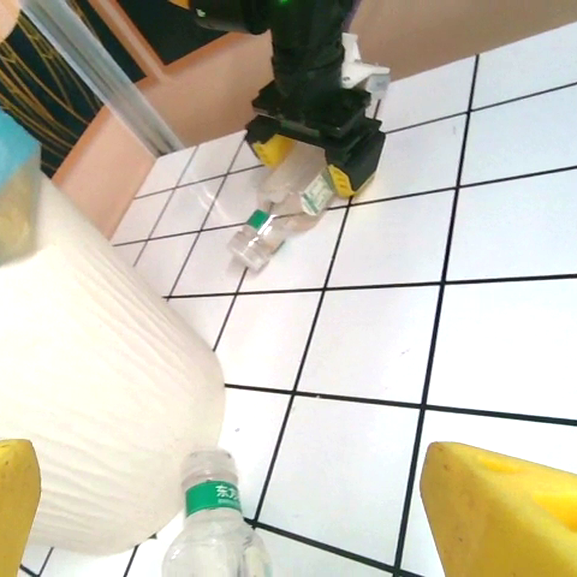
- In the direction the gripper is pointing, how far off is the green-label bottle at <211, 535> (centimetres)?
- ~13.0 cm.
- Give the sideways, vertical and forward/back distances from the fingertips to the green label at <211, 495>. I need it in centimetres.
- Left 1.0 cm, down 18.9 cm and forward 15.2 cm.
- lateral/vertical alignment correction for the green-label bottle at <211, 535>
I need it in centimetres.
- Left 0.9 cm and down 19.8 cm.
